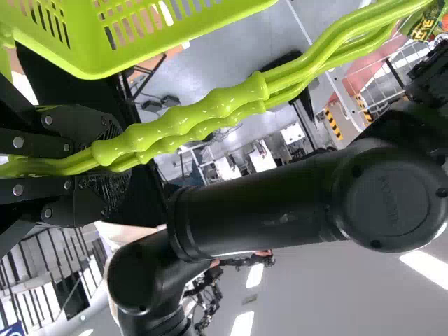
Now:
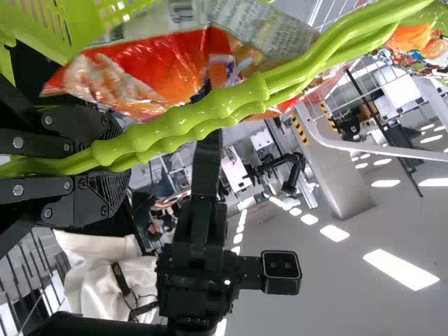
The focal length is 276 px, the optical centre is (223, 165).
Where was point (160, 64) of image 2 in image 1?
moved
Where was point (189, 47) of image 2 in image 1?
moved
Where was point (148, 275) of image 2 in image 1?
hidden
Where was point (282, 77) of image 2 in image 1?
moved
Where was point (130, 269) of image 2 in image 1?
hidden
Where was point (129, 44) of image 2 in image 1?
moved
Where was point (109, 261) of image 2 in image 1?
hidden
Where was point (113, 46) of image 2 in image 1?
moved
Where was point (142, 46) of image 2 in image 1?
moved
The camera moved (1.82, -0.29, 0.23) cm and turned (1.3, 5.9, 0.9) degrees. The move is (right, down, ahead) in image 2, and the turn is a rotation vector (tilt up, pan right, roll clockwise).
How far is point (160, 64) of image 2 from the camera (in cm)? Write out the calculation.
Same point in image 1: it moved, so can't triangulate
Estimated depth ≈ 18.0 cm
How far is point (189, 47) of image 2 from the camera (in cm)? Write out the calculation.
Same point in image 1: it moved, so can't triangulate
Estimated depth ≈ 17.5 cm
